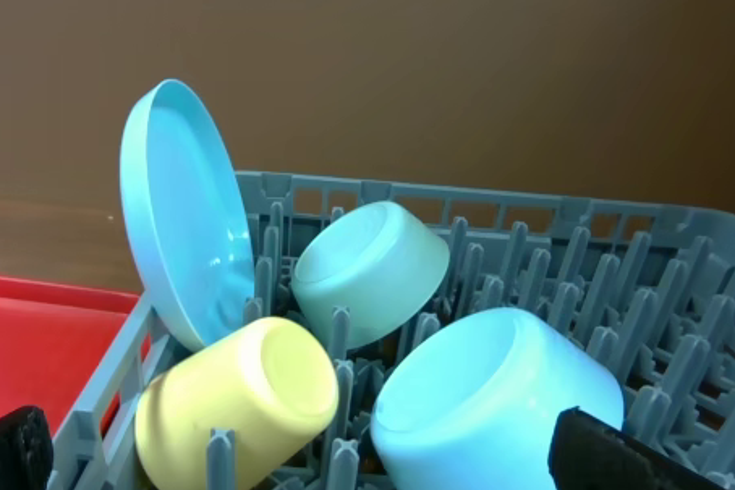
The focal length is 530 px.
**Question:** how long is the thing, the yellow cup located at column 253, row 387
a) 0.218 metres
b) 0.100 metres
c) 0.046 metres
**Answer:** b) 0.100 metres

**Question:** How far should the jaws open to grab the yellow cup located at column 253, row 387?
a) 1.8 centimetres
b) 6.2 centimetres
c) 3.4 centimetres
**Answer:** b) 6.2 centimetres

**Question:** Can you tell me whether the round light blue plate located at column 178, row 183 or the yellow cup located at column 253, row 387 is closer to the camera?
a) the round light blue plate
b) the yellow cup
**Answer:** b) the yellow cup

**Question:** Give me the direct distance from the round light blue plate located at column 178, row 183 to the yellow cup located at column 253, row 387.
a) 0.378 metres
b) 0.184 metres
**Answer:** b) 0.184 metres

